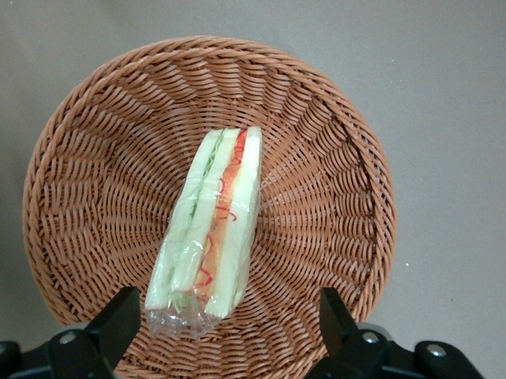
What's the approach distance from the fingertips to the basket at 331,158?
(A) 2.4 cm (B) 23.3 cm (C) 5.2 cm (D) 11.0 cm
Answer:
(D)
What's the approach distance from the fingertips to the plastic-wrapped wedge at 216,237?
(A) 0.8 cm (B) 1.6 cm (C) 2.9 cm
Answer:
(C)
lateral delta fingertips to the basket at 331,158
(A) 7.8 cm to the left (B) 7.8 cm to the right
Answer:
(B)
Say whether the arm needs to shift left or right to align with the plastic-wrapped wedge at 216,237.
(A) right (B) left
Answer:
(B)
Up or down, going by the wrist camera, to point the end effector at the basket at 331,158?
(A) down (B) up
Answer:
(B)
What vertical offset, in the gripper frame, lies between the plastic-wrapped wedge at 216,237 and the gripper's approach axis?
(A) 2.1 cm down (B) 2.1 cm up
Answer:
(B)
